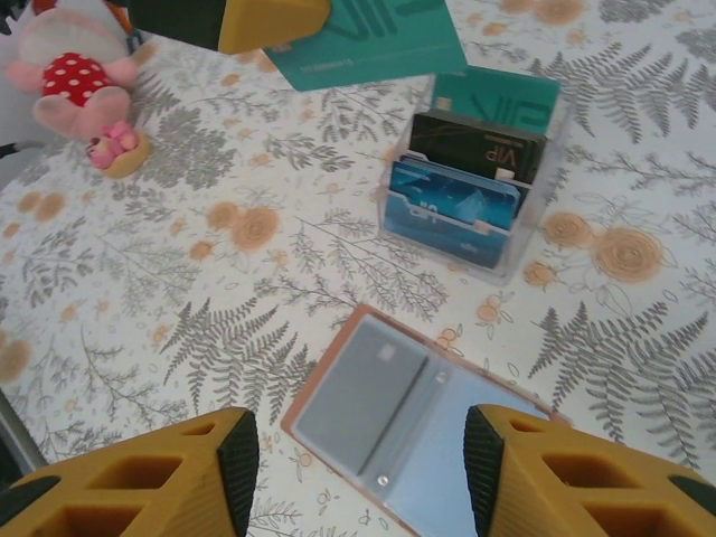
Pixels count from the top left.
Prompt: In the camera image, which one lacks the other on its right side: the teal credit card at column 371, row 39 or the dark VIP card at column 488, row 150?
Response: The dark VIP card.

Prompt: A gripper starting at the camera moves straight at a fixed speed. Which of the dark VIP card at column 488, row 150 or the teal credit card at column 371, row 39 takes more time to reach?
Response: The dark VIP card.

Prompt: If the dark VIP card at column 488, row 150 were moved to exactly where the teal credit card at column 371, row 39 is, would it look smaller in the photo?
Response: No.

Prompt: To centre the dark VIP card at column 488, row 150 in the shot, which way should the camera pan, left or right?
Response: Right.

